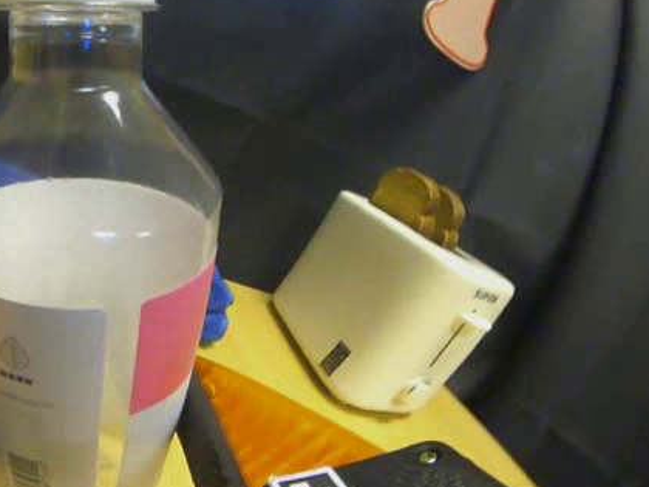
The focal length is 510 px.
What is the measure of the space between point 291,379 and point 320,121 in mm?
287

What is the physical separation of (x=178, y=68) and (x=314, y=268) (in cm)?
25.1

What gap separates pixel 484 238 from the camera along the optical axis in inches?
28.85

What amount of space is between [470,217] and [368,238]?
0.319 meters

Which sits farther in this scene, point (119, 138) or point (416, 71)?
point (416, 71)

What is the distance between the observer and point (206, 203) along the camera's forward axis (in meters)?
0.085

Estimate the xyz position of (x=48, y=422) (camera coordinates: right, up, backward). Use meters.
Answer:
(-0.047, -0.042, -0.078)

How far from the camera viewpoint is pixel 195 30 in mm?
394

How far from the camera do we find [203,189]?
85mm

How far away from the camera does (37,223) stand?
0.064 m

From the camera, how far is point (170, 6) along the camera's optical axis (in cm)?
37.2

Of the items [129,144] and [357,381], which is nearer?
[129,144]

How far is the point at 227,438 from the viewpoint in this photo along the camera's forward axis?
0.340ft

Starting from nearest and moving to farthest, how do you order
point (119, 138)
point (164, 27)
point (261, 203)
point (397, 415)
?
point (119, 138), point (164, 27), point (397, 415), point (261, 203)

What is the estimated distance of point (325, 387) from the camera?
1.387ft

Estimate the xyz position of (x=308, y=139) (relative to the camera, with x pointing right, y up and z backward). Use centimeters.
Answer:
(-1.5, 12.0, -50.8)

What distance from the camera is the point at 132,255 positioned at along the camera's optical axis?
7.2 cm

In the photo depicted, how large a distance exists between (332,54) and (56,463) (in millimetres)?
480

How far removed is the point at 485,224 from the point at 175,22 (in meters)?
0.547

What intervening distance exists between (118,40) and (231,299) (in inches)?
12.35

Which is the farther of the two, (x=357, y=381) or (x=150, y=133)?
(x=357, y=381)

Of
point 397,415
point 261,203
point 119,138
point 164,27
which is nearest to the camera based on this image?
point 119,138

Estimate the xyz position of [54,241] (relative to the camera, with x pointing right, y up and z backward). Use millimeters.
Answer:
(-40, -1, -65)
